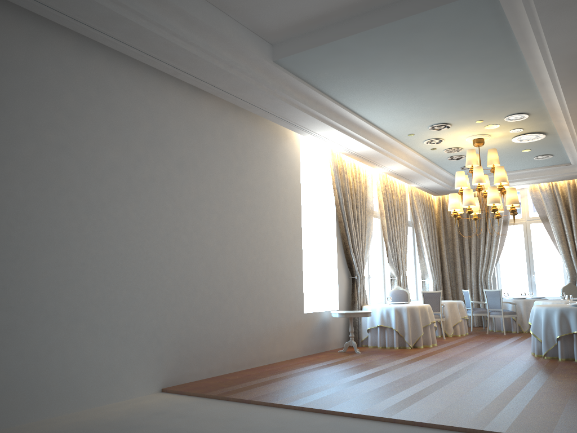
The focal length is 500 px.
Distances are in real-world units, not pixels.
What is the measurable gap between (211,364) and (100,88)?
3953mm

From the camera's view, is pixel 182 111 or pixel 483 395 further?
pixel 182 111

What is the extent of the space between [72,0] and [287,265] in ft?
17.8

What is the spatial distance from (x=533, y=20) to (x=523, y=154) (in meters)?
7.19

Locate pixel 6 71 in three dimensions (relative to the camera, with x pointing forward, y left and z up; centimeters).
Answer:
(504, 284, 146)

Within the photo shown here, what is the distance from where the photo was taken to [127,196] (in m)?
6.13

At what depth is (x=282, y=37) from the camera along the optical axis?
22.1 feet

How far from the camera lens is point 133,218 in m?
6.18

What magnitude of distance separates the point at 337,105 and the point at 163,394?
206 inches

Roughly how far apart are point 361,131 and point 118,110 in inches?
197

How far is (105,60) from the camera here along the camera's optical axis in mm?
6065

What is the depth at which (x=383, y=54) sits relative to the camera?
678 cm

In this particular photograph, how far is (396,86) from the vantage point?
7.85 meters

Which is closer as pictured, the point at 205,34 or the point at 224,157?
the point at 205,34

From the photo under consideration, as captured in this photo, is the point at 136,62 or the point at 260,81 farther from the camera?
the point at 260,81

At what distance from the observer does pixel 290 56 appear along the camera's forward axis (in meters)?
6.75

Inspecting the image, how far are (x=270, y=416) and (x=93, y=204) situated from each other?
3048 mm

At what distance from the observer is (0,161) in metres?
4.90

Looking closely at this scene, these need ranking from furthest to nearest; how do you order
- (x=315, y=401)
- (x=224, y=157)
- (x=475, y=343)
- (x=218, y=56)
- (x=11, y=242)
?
(x=475, y=343)
(x=224, y=157)
(x=218, y=56)
(x=315, y=401)
(x=11, y=242)

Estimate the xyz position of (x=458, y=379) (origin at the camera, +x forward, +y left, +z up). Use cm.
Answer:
(650, -222, -212)

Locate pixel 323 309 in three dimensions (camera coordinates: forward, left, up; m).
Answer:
(10.56, -0.74, -1.97)

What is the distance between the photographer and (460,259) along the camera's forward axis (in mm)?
15290

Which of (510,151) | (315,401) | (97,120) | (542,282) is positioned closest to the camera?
(315,401)
